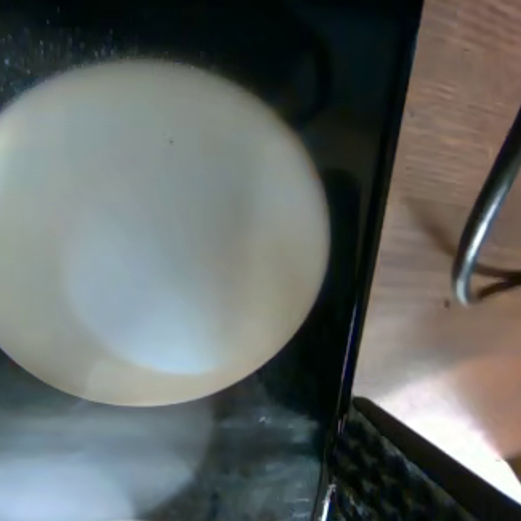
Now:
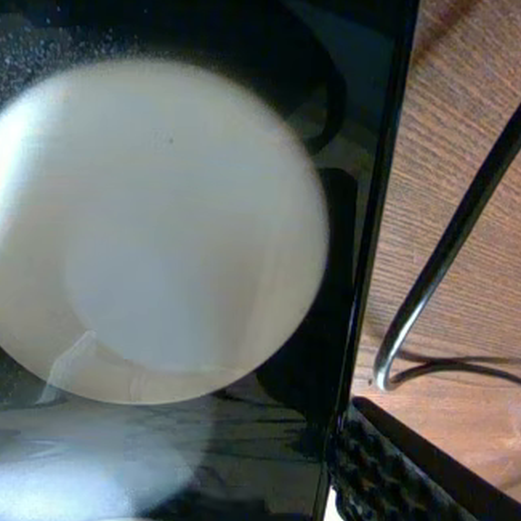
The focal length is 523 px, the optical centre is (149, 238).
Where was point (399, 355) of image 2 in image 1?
[477, 270]
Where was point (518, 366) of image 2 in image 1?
out of view
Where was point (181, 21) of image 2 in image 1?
moved
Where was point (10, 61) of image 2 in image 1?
moved
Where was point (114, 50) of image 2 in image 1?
moved
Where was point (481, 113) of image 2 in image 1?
out of view
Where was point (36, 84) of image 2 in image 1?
moved
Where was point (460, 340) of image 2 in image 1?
out of view
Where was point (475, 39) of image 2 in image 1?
out of view
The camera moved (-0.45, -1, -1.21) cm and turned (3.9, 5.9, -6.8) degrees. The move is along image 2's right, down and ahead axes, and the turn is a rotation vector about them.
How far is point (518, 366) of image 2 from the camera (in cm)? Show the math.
In image 1: out of view, so can't triangulate
Estimated depth: about 29.8 cm
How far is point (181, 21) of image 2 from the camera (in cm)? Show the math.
In image 1: it moved, so can't triangulate
Estimated depth: about 6.6 cm
